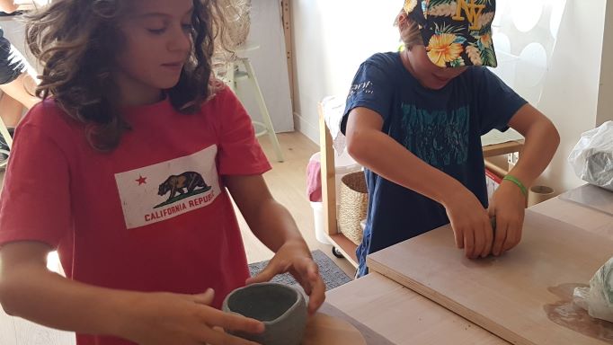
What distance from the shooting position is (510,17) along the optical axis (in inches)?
61.7

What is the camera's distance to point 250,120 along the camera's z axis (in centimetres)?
87

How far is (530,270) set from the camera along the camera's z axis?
0.79m

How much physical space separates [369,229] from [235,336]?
1.90 ft

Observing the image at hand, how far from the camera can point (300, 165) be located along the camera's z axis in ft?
10.2

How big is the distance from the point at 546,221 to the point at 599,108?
561 mm

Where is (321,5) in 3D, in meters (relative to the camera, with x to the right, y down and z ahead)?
(0.08, -0.88, 2.99)

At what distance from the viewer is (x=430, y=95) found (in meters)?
1.05

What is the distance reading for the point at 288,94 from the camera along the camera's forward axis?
361cm

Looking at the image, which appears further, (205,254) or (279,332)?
(205,254)

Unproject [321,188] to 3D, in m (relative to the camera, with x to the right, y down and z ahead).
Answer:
(0.06, 0.06, 2.25)

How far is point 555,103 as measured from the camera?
1.48 m

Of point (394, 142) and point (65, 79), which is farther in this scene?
point (394, 142)

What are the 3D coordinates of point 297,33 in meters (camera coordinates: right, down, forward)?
(-0.05, -0.84, 3.43)

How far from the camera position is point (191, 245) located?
2.65 ft

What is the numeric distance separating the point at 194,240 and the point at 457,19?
528 millimetres

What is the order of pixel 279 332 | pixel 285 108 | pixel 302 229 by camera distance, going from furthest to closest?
1. pixel 285 108
2. pixel 302 229
3. pixel 279 332

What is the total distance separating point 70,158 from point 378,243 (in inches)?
23.3

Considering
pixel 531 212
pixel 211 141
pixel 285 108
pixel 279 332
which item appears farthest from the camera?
pixel 285 108

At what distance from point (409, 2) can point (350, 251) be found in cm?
122

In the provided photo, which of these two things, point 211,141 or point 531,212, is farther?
point 531,212

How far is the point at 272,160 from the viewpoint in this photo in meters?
3.21

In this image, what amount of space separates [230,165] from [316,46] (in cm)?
244
